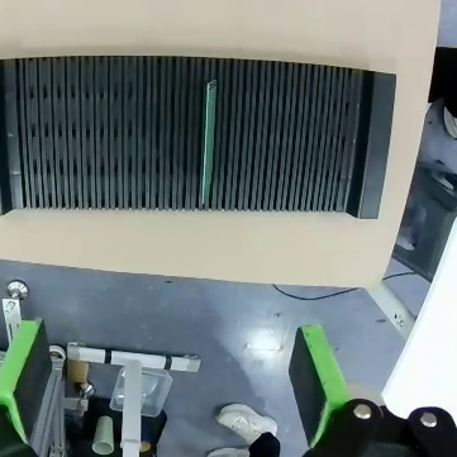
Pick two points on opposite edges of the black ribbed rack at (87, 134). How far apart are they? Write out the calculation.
True size ≈ 17.7 cm
Edge pixels: (181, 209), (182, 57)
Size in the image = √((182 − 181)² + (209 − 57)²) = 152 px
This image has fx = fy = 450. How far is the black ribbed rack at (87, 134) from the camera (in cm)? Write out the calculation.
Distance from the camera = focal length × true size / size in the image = 450 × 17.7 / 152 = 52.4 cm
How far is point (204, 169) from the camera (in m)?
0.502
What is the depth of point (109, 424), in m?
1.647
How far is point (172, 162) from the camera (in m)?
0.519
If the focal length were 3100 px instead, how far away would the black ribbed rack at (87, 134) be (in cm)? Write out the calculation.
Distance from the camera = focal length × true size / size in the image = 3100 × 17.7 / 152 = 361.0 cm
